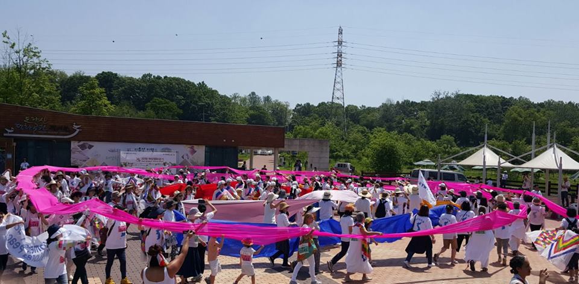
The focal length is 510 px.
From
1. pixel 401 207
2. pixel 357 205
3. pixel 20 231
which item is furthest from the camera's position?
pixel 401 207

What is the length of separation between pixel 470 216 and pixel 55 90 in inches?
2418

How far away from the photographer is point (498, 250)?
13477 millimetres

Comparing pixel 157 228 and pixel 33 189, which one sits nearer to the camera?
pixel 157 228

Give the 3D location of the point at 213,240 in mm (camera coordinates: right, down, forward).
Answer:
(-1463, 1885, 9812)

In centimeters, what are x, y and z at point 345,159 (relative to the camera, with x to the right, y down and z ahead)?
(743, 233, 6812)

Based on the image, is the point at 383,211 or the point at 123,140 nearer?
the point at 383,211

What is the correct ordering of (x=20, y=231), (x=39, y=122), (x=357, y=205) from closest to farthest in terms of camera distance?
(x=20, y=231) → (x=357, y=205) → (x=39, y=122)

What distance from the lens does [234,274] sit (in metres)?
11.4

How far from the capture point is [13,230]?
9164mm

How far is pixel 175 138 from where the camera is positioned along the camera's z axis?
38562 mm

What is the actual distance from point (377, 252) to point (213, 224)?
5948 mm

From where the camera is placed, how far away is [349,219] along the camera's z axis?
37.6 feet

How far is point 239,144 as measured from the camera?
40.5 m

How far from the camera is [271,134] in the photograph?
41.8 meters

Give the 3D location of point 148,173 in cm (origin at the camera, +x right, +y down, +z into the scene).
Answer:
(-670, 151, 2425)

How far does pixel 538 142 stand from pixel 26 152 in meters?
61.4

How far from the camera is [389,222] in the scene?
13.8 metres

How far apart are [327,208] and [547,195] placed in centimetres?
1952

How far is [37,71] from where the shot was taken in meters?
50.7

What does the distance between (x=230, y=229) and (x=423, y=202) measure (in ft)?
26.4

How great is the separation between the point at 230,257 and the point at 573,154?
50778 mm

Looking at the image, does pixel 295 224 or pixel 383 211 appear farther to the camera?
pixel 383 211
